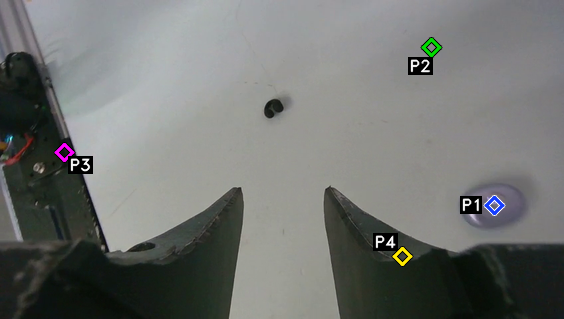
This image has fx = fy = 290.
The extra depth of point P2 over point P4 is 29.5 centimetres.
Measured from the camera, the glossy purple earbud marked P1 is 31.1 centimetres away.
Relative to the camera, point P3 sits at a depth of 42.6 centimetres.
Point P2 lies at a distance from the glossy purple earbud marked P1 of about 20.3 centimetres.
